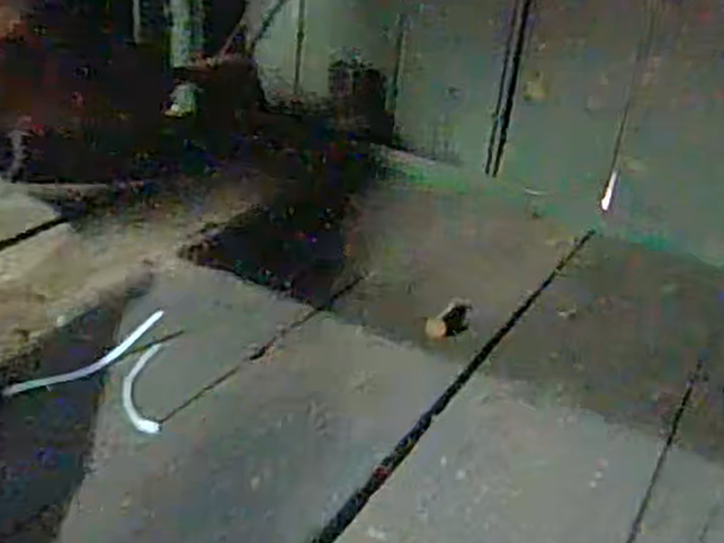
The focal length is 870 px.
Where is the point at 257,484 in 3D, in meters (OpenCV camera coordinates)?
(-0.040, 0.081, 0.334)

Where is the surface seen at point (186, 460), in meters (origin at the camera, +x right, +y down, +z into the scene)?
(-0.068, 0.073, 0.342)

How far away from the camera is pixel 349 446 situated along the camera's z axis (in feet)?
1.172

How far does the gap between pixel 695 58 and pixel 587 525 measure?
0.374 m

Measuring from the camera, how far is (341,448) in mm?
356

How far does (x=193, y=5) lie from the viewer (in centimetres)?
69.5

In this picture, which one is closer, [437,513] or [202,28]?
[437,513]

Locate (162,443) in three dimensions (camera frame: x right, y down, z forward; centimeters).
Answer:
(-7.9, 6.8, 35.0)

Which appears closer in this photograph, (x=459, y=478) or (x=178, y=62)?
(x=459, y=478)

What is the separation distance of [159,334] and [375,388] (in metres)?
0.109

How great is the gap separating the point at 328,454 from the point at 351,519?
37 millimetres

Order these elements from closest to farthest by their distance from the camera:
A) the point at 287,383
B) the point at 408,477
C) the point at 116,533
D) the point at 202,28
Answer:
1. the point at 116,533
2. the point at 408,477
3. the point at 287,383
4. the point at 202,28

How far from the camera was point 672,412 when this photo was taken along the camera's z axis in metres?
0.395

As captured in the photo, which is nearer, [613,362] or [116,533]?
[116,533]

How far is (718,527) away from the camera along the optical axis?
0.332m

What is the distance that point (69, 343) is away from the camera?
425 mm

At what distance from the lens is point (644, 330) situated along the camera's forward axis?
45.7 cm

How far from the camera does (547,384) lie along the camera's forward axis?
1.337 feet

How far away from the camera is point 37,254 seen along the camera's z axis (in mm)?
497

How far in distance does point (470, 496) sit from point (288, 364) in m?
0.114

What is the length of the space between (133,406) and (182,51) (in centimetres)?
41.5

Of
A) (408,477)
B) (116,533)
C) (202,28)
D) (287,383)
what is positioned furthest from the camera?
(202,28)

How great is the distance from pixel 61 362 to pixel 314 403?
125 millimetres
